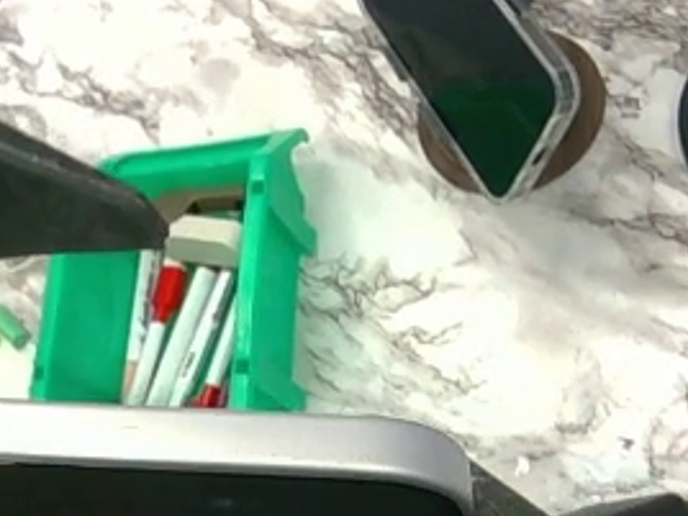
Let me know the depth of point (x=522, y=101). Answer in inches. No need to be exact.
Roughly 17 in.
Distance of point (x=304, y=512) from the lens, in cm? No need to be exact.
Roughly 11 cm.
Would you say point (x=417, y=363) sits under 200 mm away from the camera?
No.
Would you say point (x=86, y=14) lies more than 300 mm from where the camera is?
Yes.
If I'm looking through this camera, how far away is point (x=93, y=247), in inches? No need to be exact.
Roughly 8 in.
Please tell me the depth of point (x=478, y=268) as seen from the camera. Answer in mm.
Roughly 520 mm.
